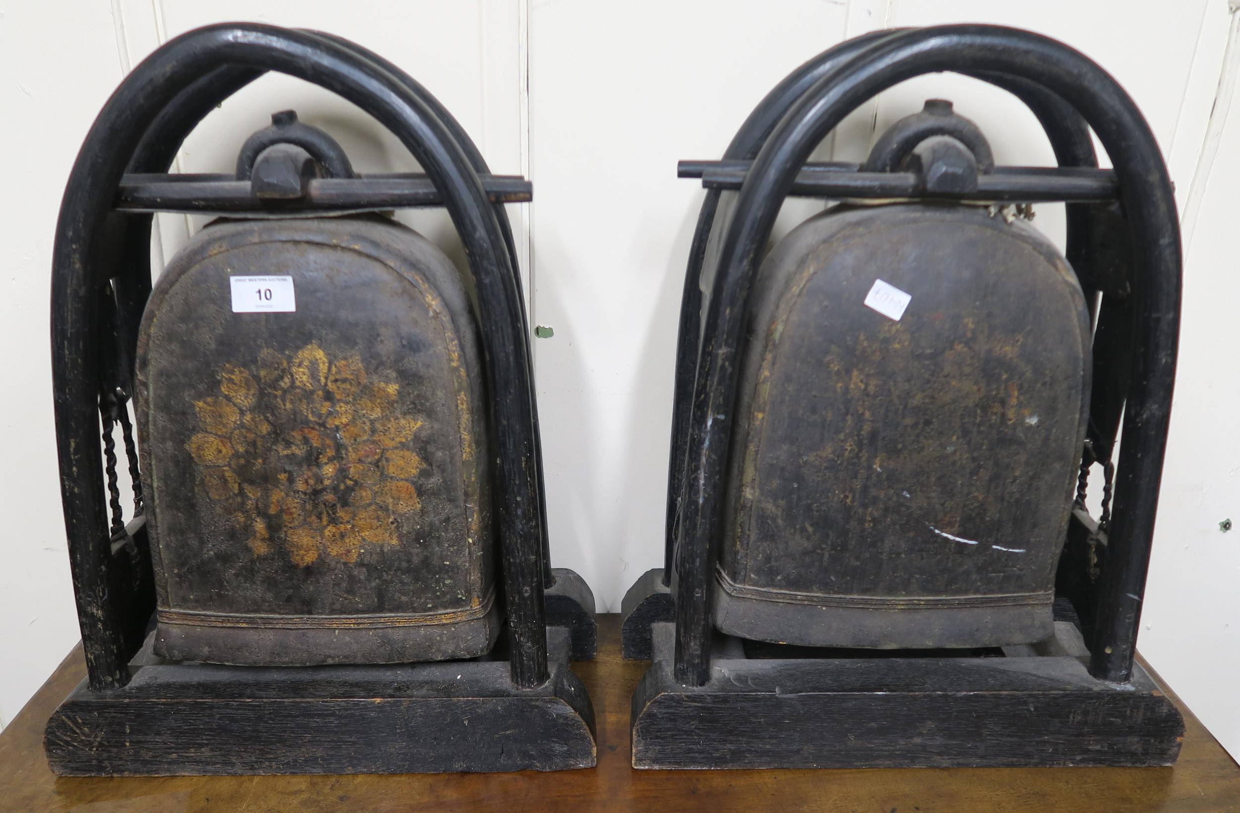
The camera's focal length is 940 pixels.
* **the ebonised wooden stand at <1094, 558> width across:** 36.5cm
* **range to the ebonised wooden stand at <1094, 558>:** 75.6cm
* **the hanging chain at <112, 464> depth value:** 70.2cm
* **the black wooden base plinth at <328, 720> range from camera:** 69.8cm
